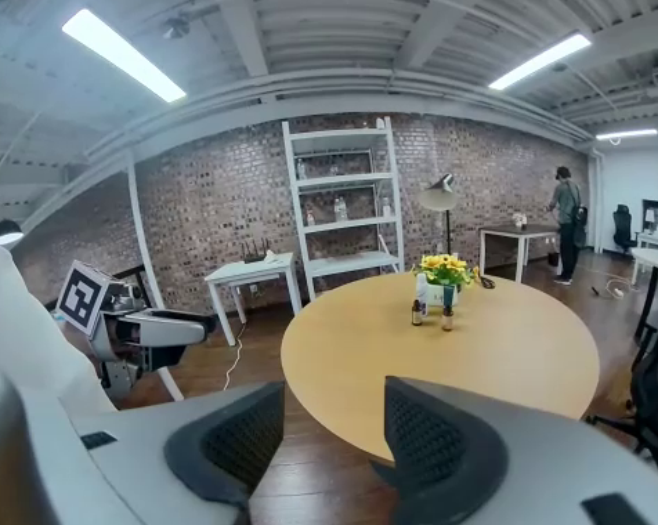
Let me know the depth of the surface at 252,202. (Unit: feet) 8.1
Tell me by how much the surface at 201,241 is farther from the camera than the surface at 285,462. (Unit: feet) 5.5
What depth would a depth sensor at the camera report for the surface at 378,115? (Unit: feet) 7.8
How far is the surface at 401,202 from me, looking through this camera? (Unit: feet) 8.5
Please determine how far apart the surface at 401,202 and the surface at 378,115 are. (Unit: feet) 3.9
